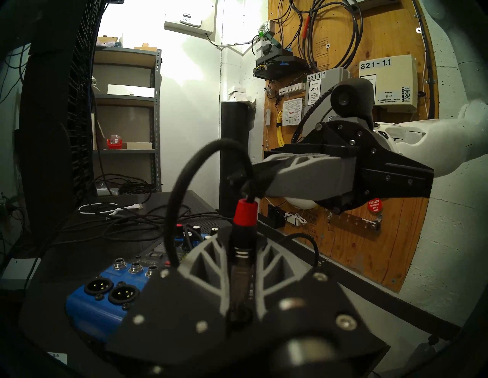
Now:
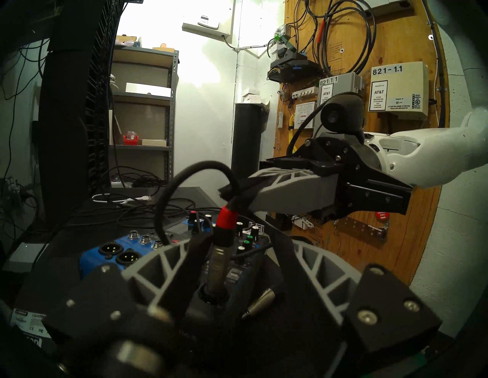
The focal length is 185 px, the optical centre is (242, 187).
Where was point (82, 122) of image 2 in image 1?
[64, 128]
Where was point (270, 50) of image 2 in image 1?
[254, 46]
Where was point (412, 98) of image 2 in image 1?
[401, 92]
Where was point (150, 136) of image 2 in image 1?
[134, 139]
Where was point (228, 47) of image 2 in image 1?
[211, 45]
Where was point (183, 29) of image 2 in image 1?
[165, 28]
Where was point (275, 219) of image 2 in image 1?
[267, 217]
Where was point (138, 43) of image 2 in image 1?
[119, 43]
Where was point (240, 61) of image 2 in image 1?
[224, 58]
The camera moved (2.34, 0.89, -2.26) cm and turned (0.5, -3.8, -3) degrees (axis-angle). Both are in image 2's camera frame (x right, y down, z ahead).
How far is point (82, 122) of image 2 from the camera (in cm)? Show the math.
Same point in image 1: (64, 128)
Lens distortion: too large to triangulate
Estimated depth ≈ 40.9 cm
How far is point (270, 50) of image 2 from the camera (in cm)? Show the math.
Same point in image 1: (254, 46)
Lens distortion: too large to triangulate
Estimated depth ≈ 156.7 cm
